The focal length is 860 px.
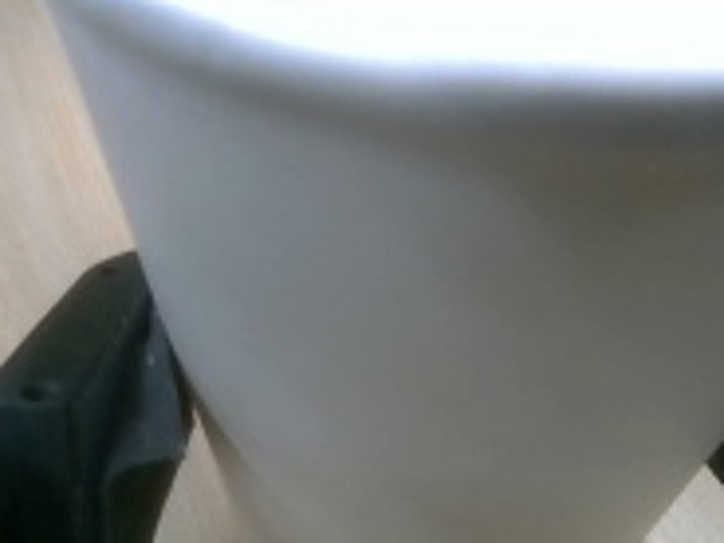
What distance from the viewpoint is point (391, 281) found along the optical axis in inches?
1.88

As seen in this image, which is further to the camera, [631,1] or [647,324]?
[631,1]

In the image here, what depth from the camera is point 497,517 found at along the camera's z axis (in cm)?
6.6

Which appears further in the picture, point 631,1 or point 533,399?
point 631,1

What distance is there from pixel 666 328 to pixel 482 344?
0.036 ft

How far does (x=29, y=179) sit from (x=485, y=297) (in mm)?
147

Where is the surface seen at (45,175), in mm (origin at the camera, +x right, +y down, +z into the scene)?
(-64, -20, 173)

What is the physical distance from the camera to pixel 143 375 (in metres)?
0.074

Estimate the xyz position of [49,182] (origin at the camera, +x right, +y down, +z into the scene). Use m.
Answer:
(-0.063, -0.018, 0.172)

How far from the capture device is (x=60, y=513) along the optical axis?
62mm

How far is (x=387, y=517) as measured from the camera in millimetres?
68

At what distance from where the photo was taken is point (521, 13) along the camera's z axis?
0.281 ft

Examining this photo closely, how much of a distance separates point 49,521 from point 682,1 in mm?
69

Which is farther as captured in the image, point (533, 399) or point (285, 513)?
point (285, 513)

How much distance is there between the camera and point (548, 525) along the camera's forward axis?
6.9 centimetres

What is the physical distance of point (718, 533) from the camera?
0.119m

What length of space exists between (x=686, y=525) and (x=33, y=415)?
0.308 feet

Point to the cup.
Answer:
(478, 206)
